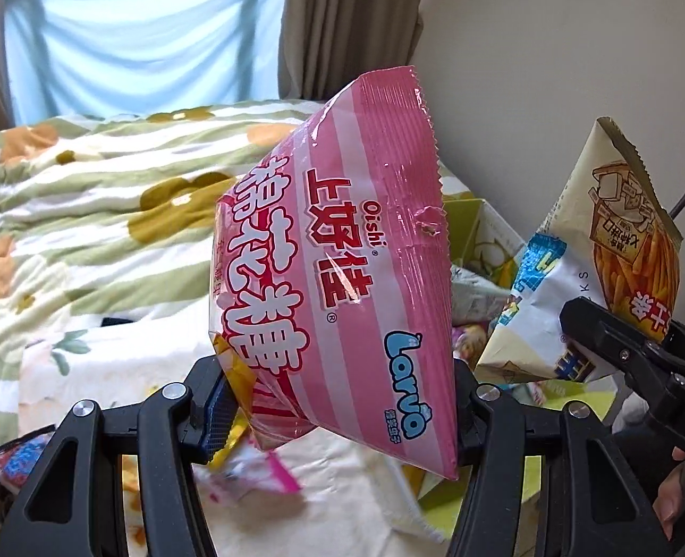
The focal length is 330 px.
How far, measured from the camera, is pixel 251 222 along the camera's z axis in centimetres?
9.2

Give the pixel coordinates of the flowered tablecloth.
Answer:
[333, 538]

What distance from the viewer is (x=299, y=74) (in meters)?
1.114

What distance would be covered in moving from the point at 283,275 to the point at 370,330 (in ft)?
0.086

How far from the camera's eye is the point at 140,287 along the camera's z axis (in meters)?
0.575

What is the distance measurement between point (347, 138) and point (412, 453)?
0.286 feet

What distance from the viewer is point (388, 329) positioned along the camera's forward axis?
2.99 inches

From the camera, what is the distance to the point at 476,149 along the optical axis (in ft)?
3.277

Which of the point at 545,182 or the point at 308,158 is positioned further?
the point at 545,182

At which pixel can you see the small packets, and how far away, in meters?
(253, 474), 0.260 meters

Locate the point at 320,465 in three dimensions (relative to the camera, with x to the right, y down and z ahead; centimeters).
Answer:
(-2.2, 20.0, 30.7)

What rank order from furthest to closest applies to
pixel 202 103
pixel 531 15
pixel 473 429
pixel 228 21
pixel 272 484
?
pixel 202 103 > pixel 228 21 > pixel 531 15 > pixel 272 484 > pixel 473 429

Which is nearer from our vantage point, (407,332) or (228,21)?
(407,332)

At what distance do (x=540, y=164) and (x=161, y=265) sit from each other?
1004mm

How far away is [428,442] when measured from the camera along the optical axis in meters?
0.072

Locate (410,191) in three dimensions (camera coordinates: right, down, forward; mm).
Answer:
(18, -23, 82)

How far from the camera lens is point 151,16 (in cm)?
77.0

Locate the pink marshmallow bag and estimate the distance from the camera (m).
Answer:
[349,283], 0.079 m

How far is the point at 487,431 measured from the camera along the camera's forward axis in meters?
0.070

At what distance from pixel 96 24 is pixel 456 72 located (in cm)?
140.0
